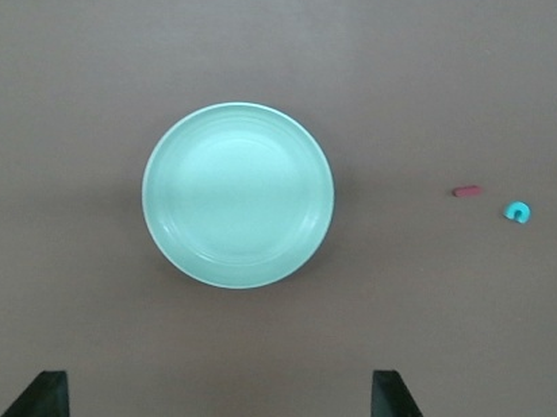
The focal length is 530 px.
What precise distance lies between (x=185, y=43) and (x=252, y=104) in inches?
3.75

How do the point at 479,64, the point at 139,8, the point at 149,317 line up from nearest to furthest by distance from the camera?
1. the point at 139,8
2. the point at 479,64
3. the point at 149,317

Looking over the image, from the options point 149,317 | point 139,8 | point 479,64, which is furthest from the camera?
point 149,317

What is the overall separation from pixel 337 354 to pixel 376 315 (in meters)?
0.07

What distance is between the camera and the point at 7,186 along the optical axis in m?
0.55

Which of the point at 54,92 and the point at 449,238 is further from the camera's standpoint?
the point at 449,238

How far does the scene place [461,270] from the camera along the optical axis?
0.61m

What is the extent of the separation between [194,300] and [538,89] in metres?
0.44

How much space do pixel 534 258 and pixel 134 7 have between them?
0.52 m

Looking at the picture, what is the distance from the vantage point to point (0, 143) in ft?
1.76

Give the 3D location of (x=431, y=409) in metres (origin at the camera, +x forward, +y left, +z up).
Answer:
(0.643, -0.182, -0.240)

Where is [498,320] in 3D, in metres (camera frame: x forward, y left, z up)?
(0.623, -0.254, -0.129)

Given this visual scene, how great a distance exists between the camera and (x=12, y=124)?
0.53 metres

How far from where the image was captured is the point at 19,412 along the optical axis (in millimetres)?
123

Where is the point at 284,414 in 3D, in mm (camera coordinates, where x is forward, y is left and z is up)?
(630, -6, -244)

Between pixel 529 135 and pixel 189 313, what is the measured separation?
422 millimetres

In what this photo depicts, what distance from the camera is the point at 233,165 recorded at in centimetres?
55.4

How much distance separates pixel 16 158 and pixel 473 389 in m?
0.58

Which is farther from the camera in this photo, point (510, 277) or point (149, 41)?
point (510, 277)

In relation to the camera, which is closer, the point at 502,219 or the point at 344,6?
the point at 344,6

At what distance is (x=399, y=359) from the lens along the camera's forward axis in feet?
2.05

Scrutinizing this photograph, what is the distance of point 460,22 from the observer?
1.783 feet

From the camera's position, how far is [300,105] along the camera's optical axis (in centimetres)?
55.1
